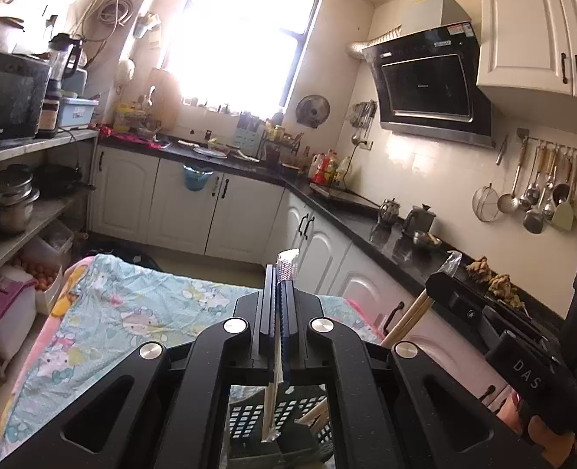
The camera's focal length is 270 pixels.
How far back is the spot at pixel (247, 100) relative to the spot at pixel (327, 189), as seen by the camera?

0.368 m

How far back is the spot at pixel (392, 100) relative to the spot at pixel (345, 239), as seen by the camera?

0.388 m

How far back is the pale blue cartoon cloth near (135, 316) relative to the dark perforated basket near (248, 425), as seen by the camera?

0.172 m

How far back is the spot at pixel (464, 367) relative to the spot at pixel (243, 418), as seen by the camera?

0.213 m

